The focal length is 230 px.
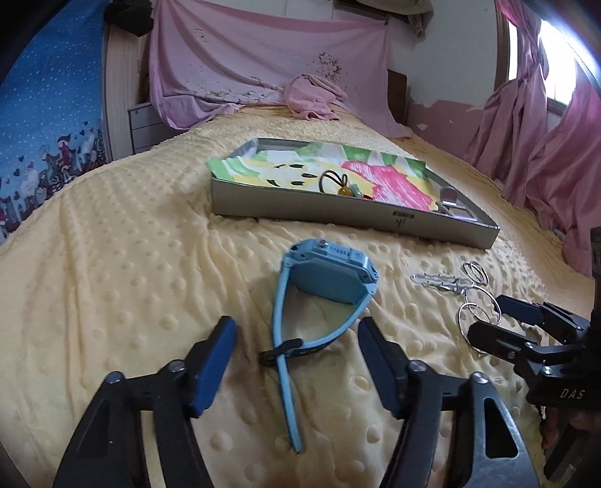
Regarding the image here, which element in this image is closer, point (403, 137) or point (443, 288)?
point (443, 288)

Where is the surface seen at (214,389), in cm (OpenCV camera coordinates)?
(-3.3, 5.1, 7.8)

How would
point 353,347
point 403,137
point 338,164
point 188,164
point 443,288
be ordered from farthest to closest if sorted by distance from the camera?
point 403,137 > point 338,164 > point 188,164 > point 443,288 > point 353,347

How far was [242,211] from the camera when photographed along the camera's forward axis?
0.671 ft

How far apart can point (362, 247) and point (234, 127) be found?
2.314 feet

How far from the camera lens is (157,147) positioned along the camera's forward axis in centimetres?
46.7

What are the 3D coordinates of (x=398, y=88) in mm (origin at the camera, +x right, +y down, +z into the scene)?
(784, -1341, 1288)

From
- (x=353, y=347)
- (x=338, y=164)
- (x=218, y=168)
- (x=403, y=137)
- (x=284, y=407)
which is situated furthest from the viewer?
(x=403, y=137)

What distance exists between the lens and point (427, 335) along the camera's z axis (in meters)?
0.129

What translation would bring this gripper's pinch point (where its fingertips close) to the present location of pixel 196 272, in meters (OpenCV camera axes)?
(-0.066, -0.028, 0.013)

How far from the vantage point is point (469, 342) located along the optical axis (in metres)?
0.121

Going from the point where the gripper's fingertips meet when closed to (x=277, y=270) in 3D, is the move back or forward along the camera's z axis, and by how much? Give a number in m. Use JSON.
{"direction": "forward", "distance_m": 0.019}

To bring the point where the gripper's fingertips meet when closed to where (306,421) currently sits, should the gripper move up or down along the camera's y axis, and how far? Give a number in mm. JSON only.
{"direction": "down", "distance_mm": 40}

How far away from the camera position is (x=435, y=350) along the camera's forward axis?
0.120 meters

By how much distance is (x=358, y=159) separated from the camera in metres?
0.391

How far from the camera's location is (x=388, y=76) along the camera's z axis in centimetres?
122.5

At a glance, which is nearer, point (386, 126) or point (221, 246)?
point (221, 246)

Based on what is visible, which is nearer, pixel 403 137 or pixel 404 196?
pixel 404 196

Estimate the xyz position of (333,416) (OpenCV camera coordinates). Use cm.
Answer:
(1.8, 7.5, 9.3)

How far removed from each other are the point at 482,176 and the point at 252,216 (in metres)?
1.122

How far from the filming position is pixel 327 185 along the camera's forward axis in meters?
0.293

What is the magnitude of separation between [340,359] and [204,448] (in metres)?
0.084

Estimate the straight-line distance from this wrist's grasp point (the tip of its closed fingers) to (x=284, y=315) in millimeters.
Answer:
8

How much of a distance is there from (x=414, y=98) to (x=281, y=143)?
1697mm

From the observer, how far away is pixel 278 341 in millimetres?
104

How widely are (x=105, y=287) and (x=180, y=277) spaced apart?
0.058 m

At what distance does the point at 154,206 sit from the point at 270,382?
203 millimetres
